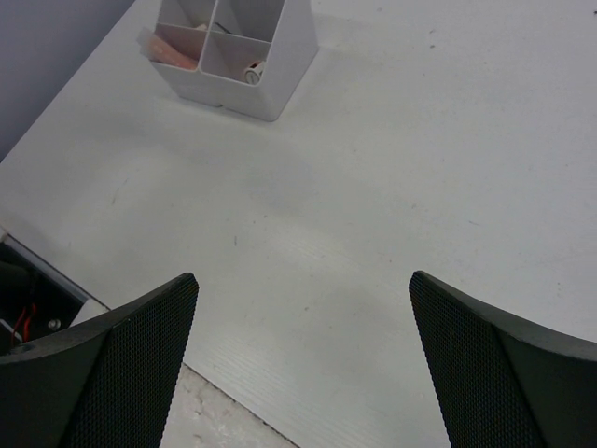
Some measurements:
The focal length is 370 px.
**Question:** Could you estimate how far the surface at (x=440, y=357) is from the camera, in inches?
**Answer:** The camera is 4.7 inches from the surface at (x=440, y=357).

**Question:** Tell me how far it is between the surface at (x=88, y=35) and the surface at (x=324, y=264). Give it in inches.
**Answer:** Estimated: 25.5 inches.

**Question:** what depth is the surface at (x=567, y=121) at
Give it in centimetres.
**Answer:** Maybe 39.5 centimetres.

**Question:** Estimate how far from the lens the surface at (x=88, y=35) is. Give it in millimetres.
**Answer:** 678 millimetres from the camera.

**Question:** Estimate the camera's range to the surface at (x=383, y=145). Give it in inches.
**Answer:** Estimated at 17.3 inches.

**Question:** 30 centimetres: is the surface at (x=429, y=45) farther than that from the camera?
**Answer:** Yes.

